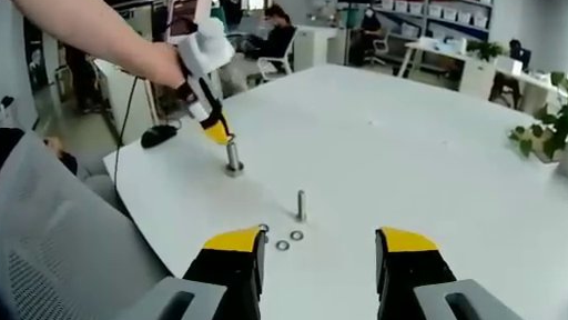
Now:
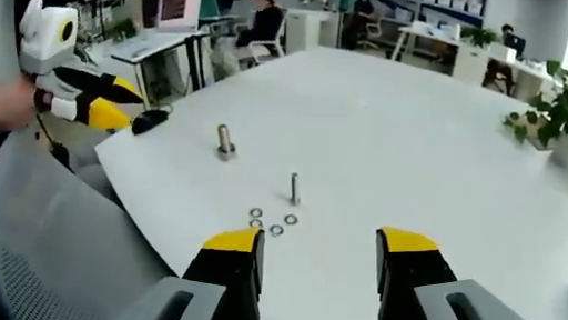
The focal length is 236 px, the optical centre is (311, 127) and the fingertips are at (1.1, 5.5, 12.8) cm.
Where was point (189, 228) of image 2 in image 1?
[194, 241]
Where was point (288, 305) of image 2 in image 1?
[291, 316]
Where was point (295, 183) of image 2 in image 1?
[302, 200]
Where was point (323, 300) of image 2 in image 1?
[325, 312]
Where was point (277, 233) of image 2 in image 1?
[283, 248]
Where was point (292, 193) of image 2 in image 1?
[298, 210]
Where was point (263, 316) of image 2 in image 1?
[263, 317]
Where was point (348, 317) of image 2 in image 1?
out of view
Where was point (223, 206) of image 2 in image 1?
[229, 220]
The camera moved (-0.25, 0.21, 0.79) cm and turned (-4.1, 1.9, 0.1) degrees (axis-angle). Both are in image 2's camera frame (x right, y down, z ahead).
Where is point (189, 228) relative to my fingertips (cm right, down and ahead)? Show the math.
In image 1: (194, 241)
Lens distortion: too large to triangulate
Depth by eye ~ 28.2 cm
Right of the camera ~ -17.5 cm
Down from the camera ~ 14.4 cm
Offset = (right, down, depth) - fingertips = (-17.5, 14.4, 28.2) - (1.1, 5.5, 12.8) = (-18.6, 8.9, 15.4) cm
If I closed now, would that point be between the fingertips? no
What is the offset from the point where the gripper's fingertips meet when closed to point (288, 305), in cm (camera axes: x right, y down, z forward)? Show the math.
In image 1: (291, 316)
Lens distortion: too large to triangulate
Depth by eye ~ 20.7 cm
Right of the camera ~ -2.5 cm
Down from the camera ~ 19.8 cm
Offset = (right, down, depth) - fingertips = (-2.5, 19.8, 20.7) - (1.1, 5.5, 12.8) = (-3.6, 14.3, 7.9) cm
If I closed now, would that point be between the fingertips? no
